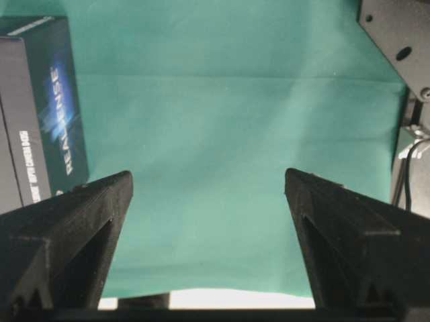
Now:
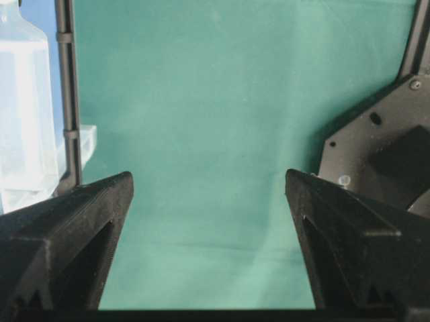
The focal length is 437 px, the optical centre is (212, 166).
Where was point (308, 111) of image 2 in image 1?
out of view
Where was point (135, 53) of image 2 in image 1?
out of view
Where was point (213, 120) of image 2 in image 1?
out of view
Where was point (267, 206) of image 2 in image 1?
[305, 14]
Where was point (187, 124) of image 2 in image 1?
out of view
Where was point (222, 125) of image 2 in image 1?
out of view
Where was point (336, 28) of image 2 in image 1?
out of view
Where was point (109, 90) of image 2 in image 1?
out of view
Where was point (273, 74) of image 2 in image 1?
out of view
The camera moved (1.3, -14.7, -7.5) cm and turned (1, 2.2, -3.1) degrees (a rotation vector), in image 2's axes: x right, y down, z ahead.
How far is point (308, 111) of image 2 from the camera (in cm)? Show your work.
Same point in image 1: out of view, so can't triangulate
Depth by eye ~ 38.0 cm
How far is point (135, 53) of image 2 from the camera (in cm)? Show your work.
Same point in image 1: out of view, so can't triangulate
Depth by eye ~ 35.8 cm
